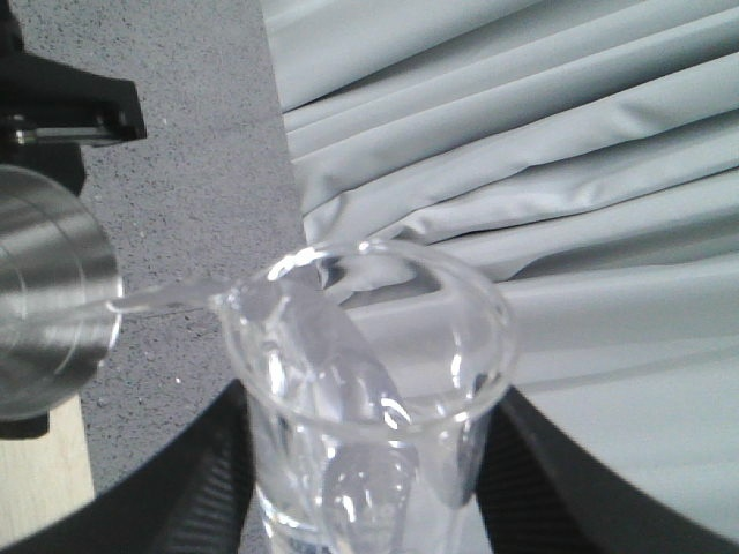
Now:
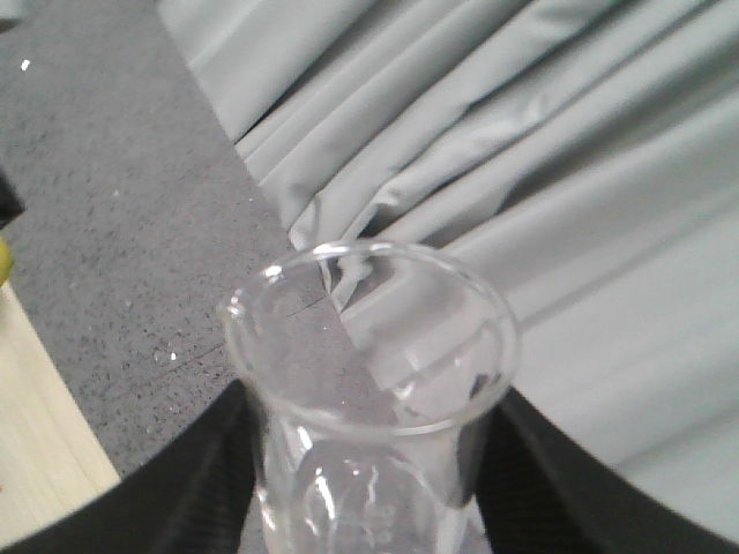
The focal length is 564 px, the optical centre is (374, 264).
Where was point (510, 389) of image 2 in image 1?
on the gripper
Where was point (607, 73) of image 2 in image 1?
[667, 187]
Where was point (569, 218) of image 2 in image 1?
[580, 306]
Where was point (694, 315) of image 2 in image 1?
[658, 437]
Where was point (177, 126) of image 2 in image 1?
[238, 76]
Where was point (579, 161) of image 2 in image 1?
[609, 256]
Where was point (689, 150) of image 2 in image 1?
[715, 286]
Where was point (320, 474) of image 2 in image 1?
moved
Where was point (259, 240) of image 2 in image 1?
[276, 216]
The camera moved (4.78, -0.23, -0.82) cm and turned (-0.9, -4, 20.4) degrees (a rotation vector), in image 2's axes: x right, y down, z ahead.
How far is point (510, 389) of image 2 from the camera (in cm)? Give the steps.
In image 1: it moves with the camera, so can't triangulate
Depth ≈ 10.7 cm
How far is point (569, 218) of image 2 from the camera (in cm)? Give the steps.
In image 1: (580, 306)
Lens distortion: small
Corrected for the turn = (580, 306) rotated by (0.9, 4, -20.4) degrees = (625, 215)
Shift in x = 625 - 569 = 56 px
Pixels from centre = 625 - 374 = 251 px
Depth = (focal length · move right - pixels from centre · move ahead) / shift = (564 · 4.78 - 251 · (-0.82)) / 56 = (2695.92 - (-205.82)) / 56 = 2901.74 / 56 = 51.8 cm
